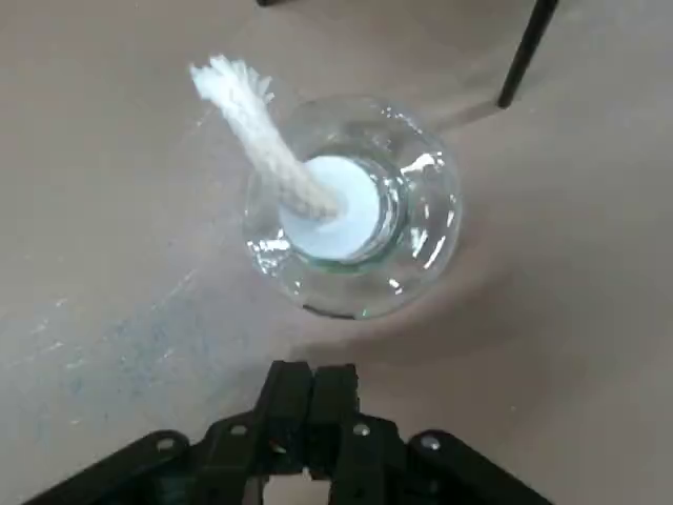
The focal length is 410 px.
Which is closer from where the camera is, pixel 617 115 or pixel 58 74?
pixel 617 115

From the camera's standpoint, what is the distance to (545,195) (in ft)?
0.580

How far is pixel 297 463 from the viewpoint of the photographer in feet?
0.375

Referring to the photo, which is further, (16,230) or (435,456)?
(16,230)

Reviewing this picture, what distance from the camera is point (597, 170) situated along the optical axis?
0.174m

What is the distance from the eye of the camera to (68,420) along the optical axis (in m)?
0.211

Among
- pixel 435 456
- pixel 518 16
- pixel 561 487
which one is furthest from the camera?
pixel 561 487

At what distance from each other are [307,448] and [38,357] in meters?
0.174

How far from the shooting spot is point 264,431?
10.8 centimetres

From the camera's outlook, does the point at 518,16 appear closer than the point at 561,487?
Yes

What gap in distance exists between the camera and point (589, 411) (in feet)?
0.609

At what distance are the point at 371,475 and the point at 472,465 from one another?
0.024 meters

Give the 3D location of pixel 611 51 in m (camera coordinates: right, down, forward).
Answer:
(0.113, -0.086, 0.168)

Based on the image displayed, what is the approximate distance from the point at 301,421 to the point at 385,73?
0.145m

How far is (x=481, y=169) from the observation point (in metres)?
0.178

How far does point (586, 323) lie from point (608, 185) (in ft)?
0.201

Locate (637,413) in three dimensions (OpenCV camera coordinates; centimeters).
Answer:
(13.6, 7.2, 18.4)

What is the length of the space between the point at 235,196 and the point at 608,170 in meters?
0.165

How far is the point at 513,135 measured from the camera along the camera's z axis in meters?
0.175

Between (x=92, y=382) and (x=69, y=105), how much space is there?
0.138 m

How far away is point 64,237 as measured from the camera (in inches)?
7.87

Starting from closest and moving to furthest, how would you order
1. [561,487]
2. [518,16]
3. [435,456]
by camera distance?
1. [435,456]
2. [518,16]
3. [561,487]

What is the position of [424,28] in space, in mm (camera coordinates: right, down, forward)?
(36, -98, 174)
